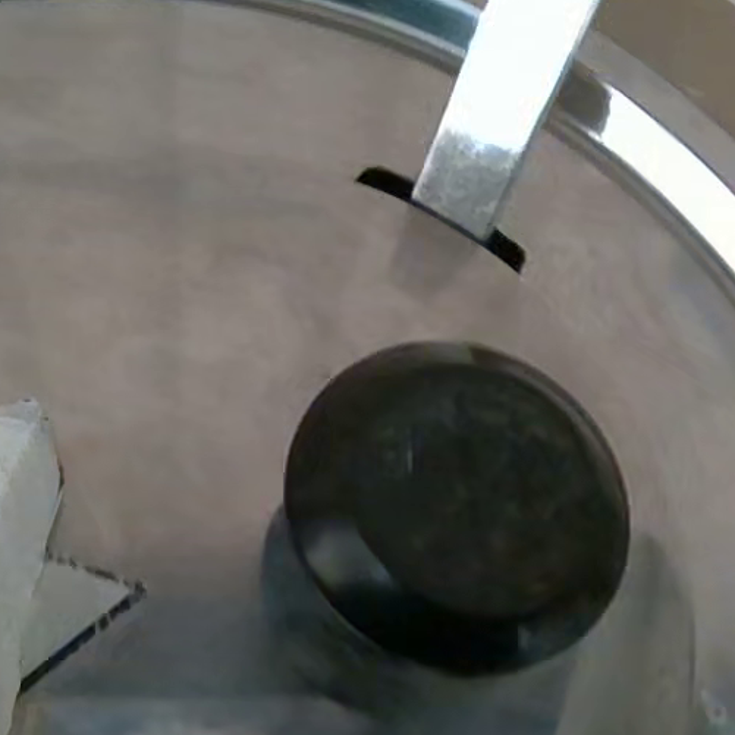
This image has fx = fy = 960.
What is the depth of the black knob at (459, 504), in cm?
12.8
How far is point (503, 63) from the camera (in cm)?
14.2
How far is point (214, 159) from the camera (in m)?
0.164
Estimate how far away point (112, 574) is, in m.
0.132
